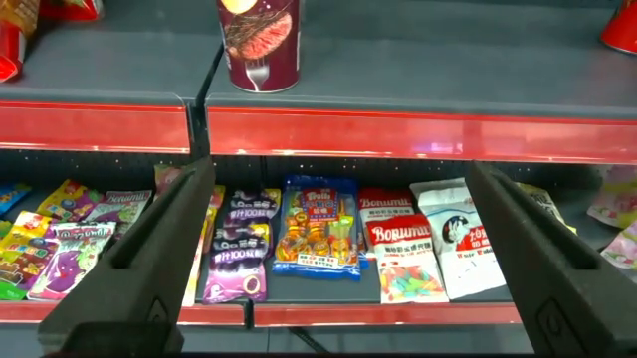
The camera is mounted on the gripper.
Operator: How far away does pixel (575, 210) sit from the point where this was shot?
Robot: Pixel (575, 210) appears at a camera distance of 74.2 centimetres.
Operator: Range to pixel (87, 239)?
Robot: Relative to the camera, pixel (87, 239) sits at a depth of 60.9 centimetres.
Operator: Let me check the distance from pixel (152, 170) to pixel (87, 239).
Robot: Measured in 3D, the distance from pixel (152, 170) to pixel (87, 239) is 18.9 centimetres.
